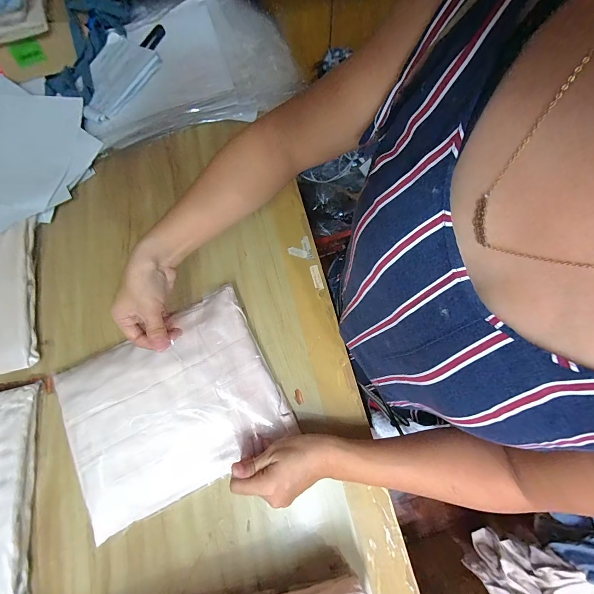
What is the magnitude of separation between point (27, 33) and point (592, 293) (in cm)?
79.5

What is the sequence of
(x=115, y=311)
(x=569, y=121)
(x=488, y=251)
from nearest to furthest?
1. (x=569, y=121)
2. (x=488, y=251)
3. (x=115, y=311)

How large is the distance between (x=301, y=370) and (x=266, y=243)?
0.19 meters

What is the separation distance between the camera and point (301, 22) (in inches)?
32.72

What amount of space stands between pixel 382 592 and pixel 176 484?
0.25 m

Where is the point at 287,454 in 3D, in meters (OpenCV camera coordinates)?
(-0.010, 0.162, 0.314)

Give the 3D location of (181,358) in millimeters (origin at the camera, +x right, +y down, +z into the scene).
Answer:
(-146, 77, 384)

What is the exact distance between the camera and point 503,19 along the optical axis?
0.15 m

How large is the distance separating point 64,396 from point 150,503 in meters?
0.17

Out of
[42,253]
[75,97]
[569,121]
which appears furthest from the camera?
[75,97]

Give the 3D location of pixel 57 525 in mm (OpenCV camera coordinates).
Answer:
(-290, 276, 370)

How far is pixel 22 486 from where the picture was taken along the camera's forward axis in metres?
0.35

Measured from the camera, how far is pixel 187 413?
36.2 cm

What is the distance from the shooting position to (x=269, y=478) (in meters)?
0.30

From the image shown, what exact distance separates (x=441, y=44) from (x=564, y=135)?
9.5 centimetres

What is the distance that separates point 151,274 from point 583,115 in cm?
33.1

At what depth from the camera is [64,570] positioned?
353mm

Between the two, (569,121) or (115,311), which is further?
(115,311)

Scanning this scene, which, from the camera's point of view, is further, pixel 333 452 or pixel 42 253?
pixel 42 253

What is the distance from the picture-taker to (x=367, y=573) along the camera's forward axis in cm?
33.4

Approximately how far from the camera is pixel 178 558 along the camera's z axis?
350 mm

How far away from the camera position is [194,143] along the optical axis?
0.51 metres

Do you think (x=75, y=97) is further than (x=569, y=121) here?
Yes
